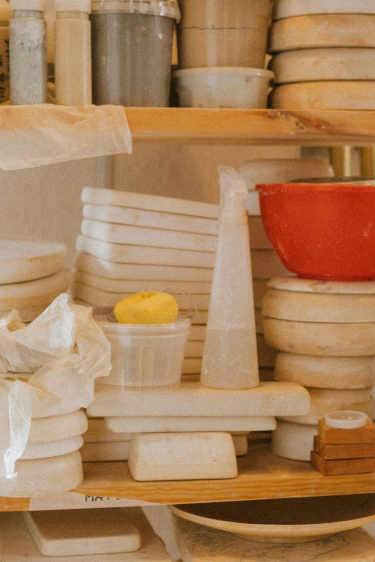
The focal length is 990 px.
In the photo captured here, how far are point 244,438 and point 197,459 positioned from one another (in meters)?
0.18

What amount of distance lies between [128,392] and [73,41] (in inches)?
21.9

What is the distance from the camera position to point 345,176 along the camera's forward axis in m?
2.30

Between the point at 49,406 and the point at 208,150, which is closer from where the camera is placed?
the point at 49,406

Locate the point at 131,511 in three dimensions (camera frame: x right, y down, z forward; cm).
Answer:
(-11, 43, 185)

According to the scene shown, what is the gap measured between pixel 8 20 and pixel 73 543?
86cm

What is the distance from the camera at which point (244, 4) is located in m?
1.65

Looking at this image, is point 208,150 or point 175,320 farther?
point 208,150

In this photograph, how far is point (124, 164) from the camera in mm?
2294

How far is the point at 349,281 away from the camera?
171 cm

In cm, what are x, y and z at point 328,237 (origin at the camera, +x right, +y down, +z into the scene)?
(24, -7, 166)

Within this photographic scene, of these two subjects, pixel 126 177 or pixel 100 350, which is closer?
pixel 100 350

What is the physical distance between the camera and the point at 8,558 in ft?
5.26

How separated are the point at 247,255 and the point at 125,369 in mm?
281

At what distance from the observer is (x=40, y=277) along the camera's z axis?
1656mm

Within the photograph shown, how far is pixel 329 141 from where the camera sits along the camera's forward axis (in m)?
1.72

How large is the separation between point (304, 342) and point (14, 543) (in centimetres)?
60

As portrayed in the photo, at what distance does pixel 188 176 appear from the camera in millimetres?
2334

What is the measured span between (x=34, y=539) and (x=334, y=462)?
1.72ft

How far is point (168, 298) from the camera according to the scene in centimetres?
160

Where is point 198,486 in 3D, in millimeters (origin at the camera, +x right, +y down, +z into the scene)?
(18, 327, 1568)
